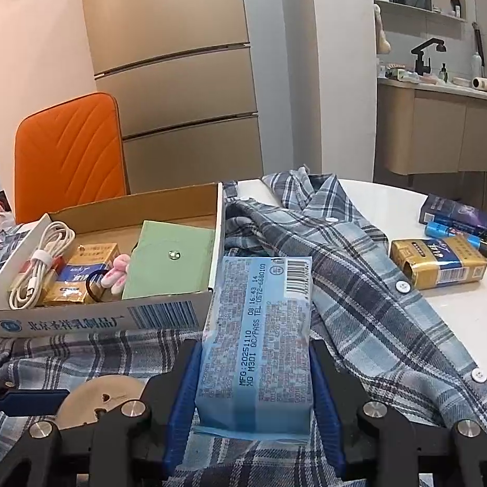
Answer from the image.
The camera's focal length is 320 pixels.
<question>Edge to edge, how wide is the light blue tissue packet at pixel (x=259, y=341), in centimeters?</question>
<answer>~3.8 cm</answer>
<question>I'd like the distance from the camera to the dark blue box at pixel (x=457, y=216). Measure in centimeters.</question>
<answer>~31.2 cm</answer>
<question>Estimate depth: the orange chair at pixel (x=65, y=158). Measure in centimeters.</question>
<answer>~60.0 cm</answer>
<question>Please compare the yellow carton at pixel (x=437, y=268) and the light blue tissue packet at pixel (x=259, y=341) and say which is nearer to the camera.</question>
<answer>The light blue tissue packet</answer>
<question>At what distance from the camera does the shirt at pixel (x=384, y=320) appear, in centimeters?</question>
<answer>~19.6 cm</answer>
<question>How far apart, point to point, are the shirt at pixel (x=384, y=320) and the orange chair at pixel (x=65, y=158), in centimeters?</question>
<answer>~70.2 cm</answer>
